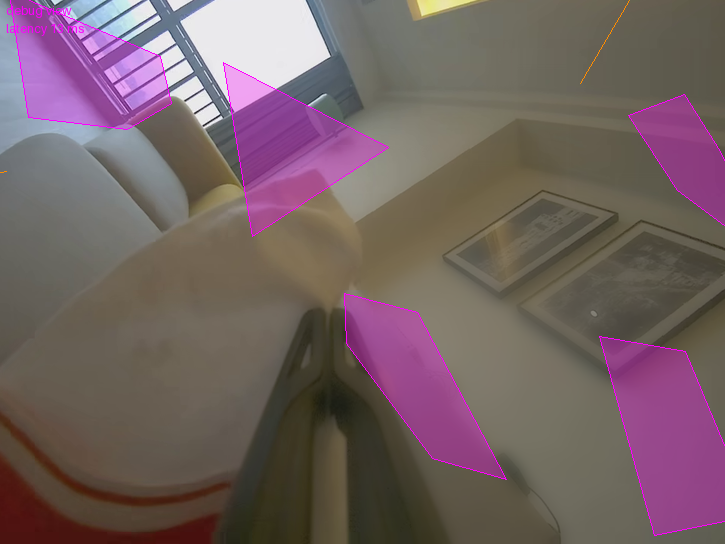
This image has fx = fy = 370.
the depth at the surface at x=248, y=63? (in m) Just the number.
2.87
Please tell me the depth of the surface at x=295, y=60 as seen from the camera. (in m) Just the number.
3.01
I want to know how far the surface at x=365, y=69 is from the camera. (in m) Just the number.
3.12
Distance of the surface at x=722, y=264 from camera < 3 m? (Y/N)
Y
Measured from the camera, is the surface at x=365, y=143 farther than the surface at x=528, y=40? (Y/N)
Y
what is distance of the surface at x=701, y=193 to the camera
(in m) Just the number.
1.43
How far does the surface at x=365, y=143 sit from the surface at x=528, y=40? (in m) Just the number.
1.10
